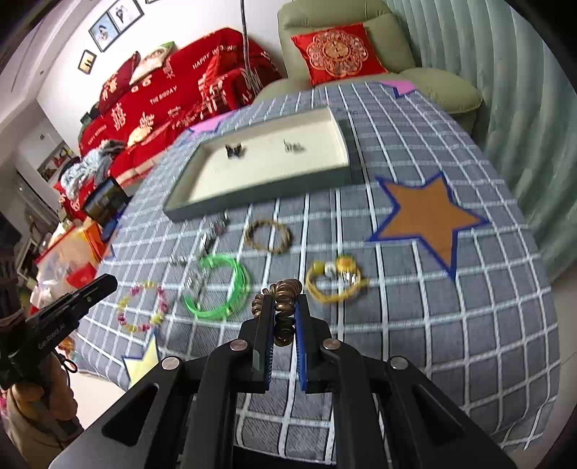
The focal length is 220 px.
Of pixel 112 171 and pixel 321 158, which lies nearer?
pixel 321 158

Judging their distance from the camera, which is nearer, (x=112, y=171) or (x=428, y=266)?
(x=428, y=266)

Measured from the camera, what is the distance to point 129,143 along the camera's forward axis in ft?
4.79

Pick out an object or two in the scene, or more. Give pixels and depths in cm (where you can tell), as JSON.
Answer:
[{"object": "white wall", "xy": [202, 25]}, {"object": "brown coil bracelet", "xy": [283, 307]}, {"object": "tray", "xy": [252, 197], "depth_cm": 29.1}, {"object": "counter", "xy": [432, 324], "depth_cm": 15.2}]

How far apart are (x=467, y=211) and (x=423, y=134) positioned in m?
0.18

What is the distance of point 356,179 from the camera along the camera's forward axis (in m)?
0.27

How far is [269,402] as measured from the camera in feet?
0.52

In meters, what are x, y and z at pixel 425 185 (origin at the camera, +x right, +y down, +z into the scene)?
(0.182, -0.078, 0.232)

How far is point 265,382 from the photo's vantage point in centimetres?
6.1

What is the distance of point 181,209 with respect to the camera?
313 mm

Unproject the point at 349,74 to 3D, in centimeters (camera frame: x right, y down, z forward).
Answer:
(32.5, -83.5, 80.3)

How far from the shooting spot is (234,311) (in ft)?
0.72

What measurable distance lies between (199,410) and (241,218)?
0.27 meters

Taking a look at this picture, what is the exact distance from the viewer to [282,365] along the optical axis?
17.6 centimetres

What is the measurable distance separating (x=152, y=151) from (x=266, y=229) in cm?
137.4

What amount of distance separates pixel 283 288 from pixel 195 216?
0.25 metres

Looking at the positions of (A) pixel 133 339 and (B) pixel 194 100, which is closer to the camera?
(A) pixel 133 339

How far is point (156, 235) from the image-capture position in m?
0.35
